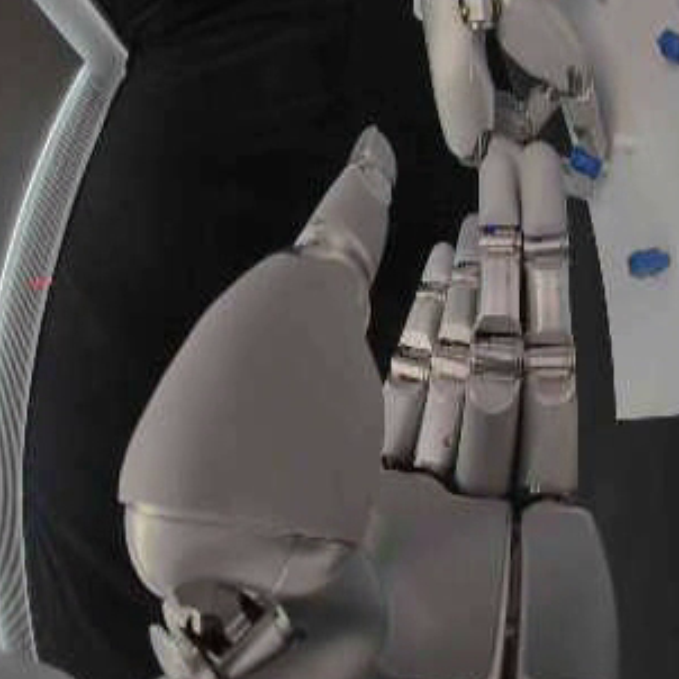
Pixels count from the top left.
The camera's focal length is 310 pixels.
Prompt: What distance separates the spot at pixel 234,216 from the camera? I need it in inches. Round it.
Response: The depth is 29 inches.

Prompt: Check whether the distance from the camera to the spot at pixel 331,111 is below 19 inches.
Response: No

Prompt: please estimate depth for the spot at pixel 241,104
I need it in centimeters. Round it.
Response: Maybe 82 centimeters.

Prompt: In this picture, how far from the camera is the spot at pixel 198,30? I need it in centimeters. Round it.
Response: Somewhere near 101 centimeters.

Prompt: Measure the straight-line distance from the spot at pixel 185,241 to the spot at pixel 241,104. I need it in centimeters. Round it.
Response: About 40 centimeters.

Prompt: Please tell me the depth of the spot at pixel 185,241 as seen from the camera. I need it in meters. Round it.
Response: It's about 0.76 meters away.

